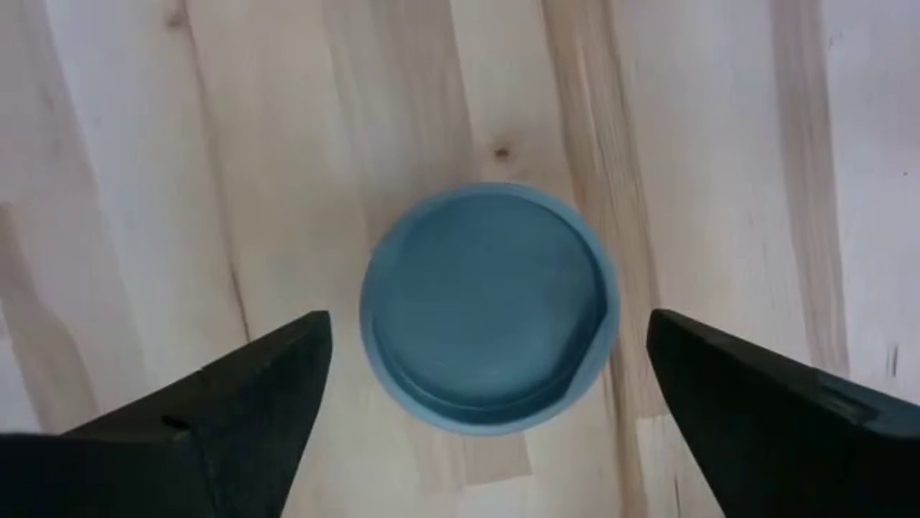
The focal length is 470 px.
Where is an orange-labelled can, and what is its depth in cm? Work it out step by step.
Location: (489, 305)
Edge pixels: (361, 309), (618, 309)
Apparent size = 618 - 361 = 257 px
Physical size ~ 6.3 cm
Depth = focal length * physical size / apparent size = 470 * 6.3 / 257 = 11.5 cm
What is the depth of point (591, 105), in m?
0.167
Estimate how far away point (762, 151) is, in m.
0.169
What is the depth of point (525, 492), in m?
0.180
